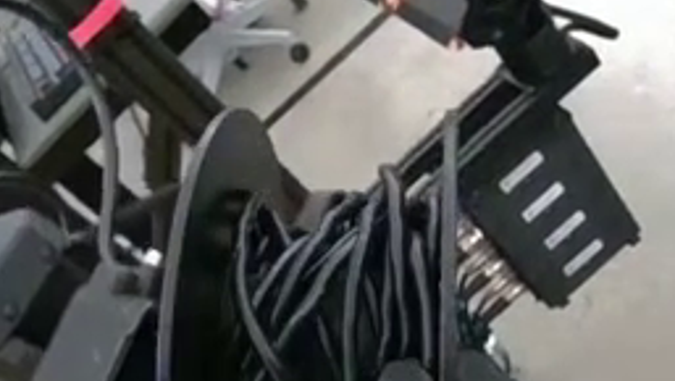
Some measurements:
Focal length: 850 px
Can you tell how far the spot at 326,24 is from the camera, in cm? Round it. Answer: Around 300 cm.
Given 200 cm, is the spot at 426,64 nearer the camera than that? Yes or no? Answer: No
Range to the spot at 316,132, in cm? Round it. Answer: Roughly 259 cm from the viewpoint.
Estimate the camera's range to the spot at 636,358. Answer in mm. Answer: 1408 mm from the camera.
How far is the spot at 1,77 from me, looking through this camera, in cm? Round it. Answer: It's about 125 cm away.
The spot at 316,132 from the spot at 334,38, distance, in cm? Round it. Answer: About 47 cm apart.
